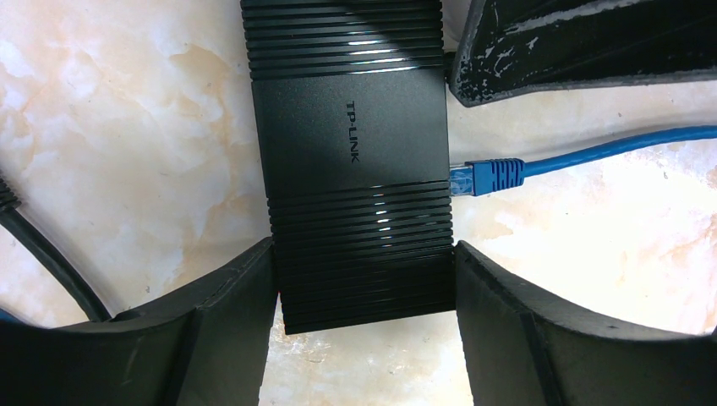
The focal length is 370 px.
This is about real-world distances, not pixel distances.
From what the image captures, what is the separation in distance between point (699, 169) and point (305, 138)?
189 millimetres

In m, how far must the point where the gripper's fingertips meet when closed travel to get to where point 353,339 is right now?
0.046

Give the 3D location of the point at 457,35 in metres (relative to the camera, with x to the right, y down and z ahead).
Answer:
(0.038, -0.068, 0.148)

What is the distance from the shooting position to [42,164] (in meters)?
0.136

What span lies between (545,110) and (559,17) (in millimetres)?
72

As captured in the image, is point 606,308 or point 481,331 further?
point 606,308

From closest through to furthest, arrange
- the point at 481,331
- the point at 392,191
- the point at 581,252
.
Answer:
the point at 481,331 → the point at 392,191 → the point at 581,252

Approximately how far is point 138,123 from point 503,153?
0.488 ft

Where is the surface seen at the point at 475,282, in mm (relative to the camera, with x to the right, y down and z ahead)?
(35, 25, 114)

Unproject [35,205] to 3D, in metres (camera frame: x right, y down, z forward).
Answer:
(-0.126, 0.001, 0.138)

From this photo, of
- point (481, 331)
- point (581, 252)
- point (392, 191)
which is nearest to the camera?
point (481, 331)

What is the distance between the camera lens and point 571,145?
16.3 centimetres

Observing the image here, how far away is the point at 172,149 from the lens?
141mm

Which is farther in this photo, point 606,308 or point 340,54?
point 606,308

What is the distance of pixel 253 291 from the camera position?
0.371 ft

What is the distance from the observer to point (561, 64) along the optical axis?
104 mm

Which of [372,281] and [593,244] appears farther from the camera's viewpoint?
[593,244]

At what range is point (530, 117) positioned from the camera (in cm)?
15.8

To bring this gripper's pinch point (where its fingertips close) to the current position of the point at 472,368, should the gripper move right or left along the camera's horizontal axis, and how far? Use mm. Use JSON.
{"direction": "right", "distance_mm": 35}

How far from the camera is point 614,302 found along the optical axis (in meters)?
0.181

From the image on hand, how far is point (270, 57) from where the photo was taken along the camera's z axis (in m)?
0.116

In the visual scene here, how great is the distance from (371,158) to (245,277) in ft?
0.182

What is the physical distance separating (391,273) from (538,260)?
8.2cm

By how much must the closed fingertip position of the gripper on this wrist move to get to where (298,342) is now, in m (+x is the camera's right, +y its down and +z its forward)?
(-0.029, 0.043, 0.013)

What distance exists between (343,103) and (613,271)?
15.6 centimetres

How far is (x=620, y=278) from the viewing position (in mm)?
179

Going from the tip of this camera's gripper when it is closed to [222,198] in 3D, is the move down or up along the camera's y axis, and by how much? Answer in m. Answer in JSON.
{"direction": "up", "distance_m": 0.021}
